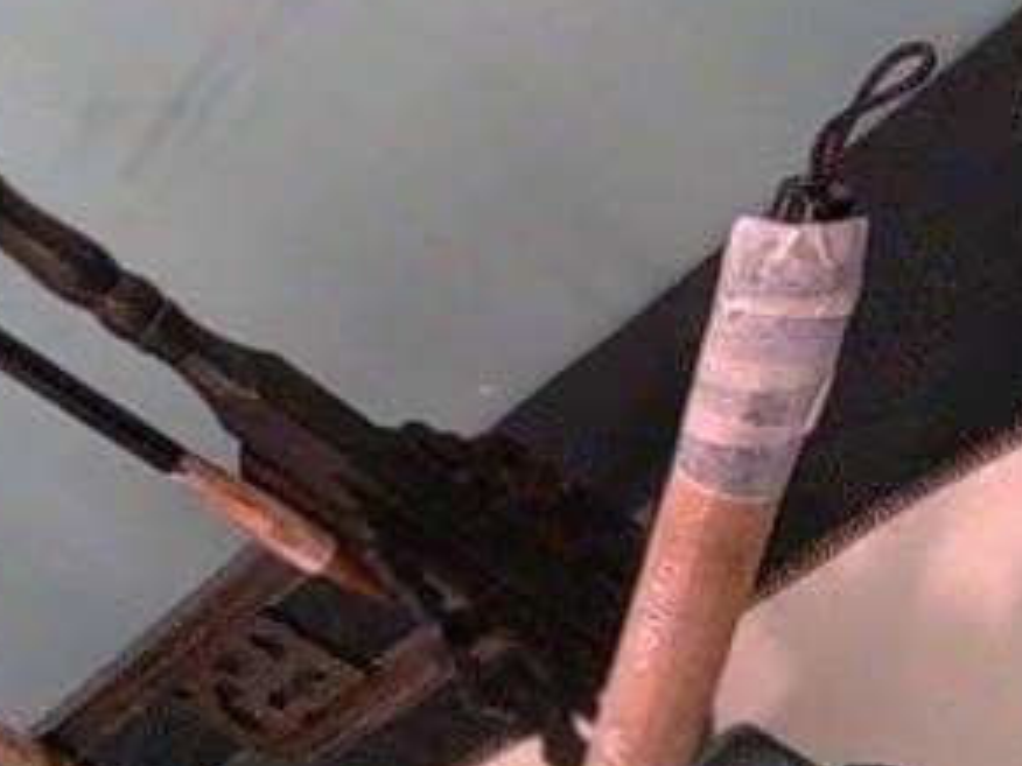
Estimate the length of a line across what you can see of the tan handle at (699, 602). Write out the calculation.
Actual span ~ 1.3 cm
Endpoints: (637, 584), (745, 615)
Apparent span = sqrt((745 - 637)**2 + (615 - 584)**2) = 112 px
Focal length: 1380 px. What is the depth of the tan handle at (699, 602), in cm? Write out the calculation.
Distance = focal length * actual span / apparent span = 1380 * 1.3 / 112 = 16.0 cm
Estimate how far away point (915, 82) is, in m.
0.386
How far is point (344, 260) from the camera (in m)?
0.471
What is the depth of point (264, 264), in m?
0.475
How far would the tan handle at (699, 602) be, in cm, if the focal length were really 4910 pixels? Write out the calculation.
Distance = focal length * actual span / apparent span = 4910 * 1.3 / 112 = 57.0 cm
